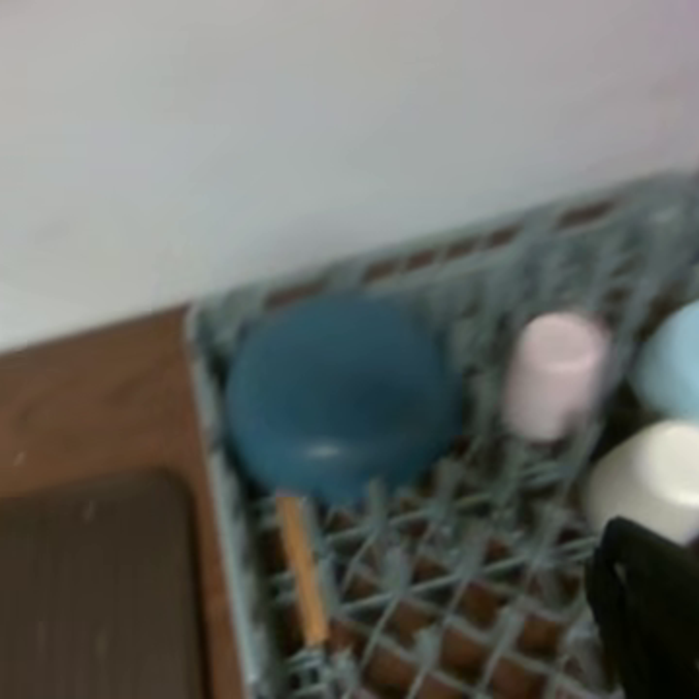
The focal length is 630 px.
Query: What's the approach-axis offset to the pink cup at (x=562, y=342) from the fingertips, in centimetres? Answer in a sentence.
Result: The pink cup at (x=562, y=342) lies ahead of the gripper tips, along the gripper axis, by 35.8 centimetres.
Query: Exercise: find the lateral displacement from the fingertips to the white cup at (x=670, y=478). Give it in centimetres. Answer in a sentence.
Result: Laterally, the white cup at (x=670, y=478) lies away from the gripper tips by 24.0 centimetres to the right.
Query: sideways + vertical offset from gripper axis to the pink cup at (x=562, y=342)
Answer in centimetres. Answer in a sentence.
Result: The sideways and vertical offset from the gripper's axis to the pink cup at (x=562, y=342) is 21.5 centimetres to the right and 12.1 centimetres down.
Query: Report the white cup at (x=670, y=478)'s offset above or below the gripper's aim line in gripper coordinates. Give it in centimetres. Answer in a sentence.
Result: The TCP, moving up or down in gripper coordinates to center on the white cup at (x=670, y=478), needs to go 15.8 centimetres down.
